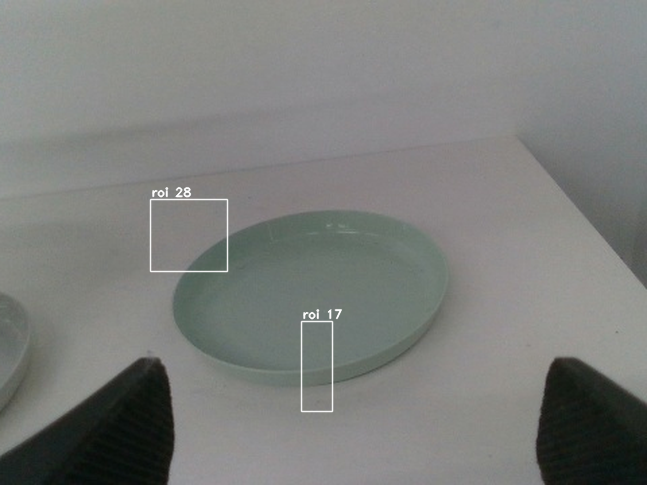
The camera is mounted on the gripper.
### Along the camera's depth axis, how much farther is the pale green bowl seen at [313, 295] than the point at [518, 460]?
about 124 millimetres

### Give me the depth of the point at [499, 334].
about 378 millimetres

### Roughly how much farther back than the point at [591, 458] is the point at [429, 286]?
about 318 millimetres

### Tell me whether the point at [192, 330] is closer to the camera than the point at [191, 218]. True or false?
true

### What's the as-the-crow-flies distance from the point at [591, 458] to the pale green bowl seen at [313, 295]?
about 333 millimetres

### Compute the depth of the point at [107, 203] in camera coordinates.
about 597 millimetres

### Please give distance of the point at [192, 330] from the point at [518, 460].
about 211 millimetres

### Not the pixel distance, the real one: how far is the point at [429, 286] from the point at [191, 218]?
about 242 millimetres

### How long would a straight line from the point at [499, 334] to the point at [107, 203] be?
about 399 millimetres

